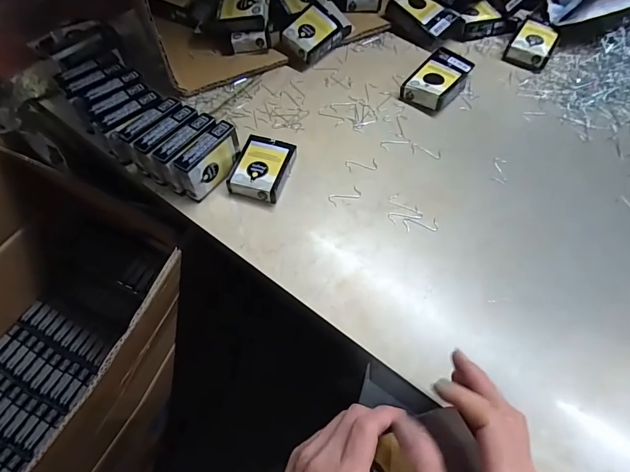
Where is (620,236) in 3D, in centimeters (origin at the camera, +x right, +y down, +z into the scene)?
(31.5, 0.0, 40.8)

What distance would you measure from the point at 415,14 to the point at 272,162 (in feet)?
1.04

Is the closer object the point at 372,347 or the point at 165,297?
the point at 372,347

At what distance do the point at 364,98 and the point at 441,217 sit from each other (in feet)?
0.63

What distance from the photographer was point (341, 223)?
403mm

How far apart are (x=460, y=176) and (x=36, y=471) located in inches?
19.83

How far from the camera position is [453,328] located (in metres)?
0.35

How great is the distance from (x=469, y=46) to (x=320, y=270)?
1.351 feet

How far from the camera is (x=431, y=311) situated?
1.177 ft

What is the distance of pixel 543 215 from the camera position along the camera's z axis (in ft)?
1.36

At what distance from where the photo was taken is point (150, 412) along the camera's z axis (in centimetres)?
53.7

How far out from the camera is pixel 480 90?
0.51m

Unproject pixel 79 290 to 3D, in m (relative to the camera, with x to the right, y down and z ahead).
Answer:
(-0.425, 0.098, 0.674)

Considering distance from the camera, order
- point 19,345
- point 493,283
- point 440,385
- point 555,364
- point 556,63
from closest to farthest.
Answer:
1. point 440,385
2. point 555,364
3. point 493,283
4. point 556,63
5. point 19,345

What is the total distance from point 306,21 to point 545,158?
1.124 ft

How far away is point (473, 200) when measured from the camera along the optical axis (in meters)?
0.42

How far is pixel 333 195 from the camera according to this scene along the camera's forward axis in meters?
0.42

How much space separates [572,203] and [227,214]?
0.37 m

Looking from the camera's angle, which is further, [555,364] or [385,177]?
[385,177]

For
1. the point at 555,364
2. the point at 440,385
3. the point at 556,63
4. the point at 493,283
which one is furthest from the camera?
the point at 556,63

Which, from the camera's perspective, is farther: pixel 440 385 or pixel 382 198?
pixel 382 198

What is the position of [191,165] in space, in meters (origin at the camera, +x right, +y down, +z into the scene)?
(-0.120, -0.069, 0.366)

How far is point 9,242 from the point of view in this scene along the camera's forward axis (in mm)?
595
